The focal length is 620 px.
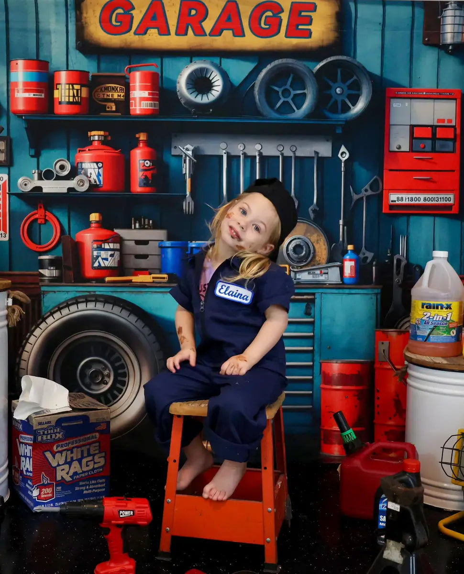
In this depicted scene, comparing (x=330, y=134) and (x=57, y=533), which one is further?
(x=330, y=134)

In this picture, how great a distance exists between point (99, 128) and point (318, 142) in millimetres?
985

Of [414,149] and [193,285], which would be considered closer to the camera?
[193,285]

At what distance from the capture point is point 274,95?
2.75 meters

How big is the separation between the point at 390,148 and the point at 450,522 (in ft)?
5.14

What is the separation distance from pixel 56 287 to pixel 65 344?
0.26 meters

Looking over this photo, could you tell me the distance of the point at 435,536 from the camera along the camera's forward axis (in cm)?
205

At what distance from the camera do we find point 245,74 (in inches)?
108

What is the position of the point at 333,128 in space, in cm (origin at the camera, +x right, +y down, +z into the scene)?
(46, -71, 277)

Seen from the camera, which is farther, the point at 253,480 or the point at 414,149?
the point at 414,149

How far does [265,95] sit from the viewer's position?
2.74m

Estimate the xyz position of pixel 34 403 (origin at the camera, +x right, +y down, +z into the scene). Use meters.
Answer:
(-0.73, 0.43, 2.29)

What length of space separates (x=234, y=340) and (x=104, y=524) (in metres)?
0.65

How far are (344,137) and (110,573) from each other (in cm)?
201

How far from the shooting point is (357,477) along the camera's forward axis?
2.15 meters

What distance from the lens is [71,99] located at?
107 inches

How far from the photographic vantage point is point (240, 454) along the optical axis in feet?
5.81

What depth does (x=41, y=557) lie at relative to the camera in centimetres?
188

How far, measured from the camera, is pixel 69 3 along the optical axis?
2.70 meters

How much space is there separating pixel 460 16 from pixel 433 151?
591 millimetres

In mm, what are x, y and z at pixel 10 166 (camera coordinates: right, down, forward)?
(-995, -541, 2775)
